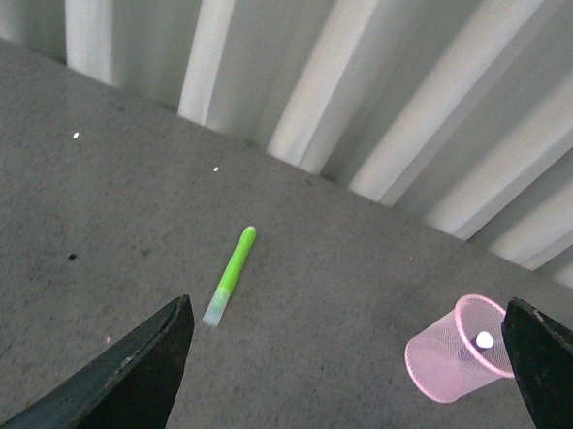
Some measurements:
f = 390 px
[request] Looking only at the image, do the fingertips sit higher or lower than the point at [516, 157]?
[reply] Lower
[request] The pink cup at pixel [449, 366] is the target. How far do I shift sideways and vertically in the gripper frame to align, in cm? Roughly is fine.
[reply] 13 centimetres right, 24 centimetres down
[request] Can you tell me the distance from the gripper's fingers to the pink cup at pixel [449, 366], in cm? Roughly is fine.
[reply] About 33 centimetres
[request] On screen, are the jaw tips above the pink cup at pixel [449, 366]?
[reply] Yes
